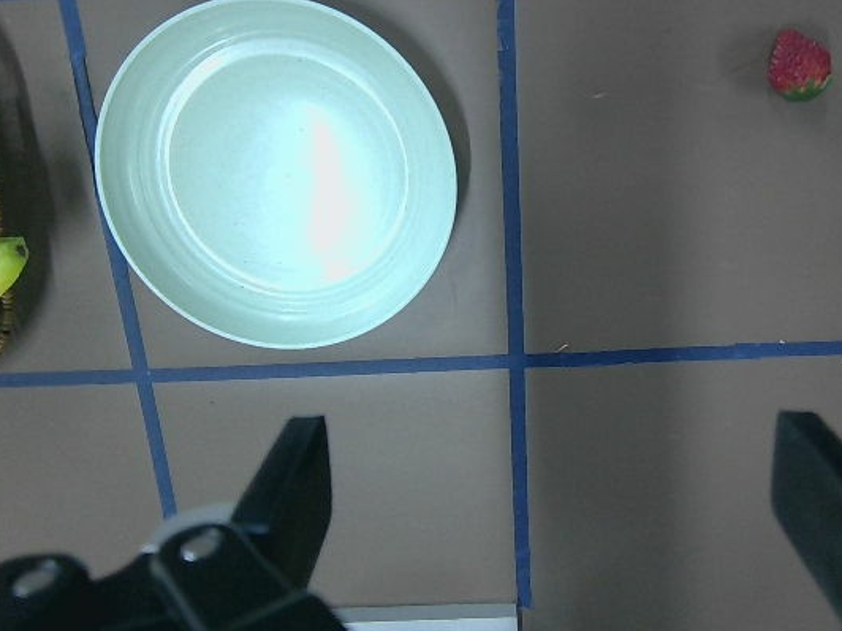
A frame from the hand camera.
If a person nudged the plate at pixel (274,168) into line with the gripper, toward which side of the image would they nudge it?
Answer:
Right.
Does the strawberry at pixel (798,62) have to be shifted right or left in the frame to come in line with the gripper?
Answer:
Left.
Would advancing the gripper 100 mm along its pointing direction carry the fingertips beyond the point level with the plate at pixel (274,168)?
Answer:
No.
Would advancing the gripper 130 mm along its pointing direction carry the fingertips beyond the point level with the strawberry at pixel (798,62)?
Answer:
No.
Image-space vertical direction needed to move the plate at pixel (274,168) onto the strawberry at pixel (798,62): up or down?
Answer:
Up.
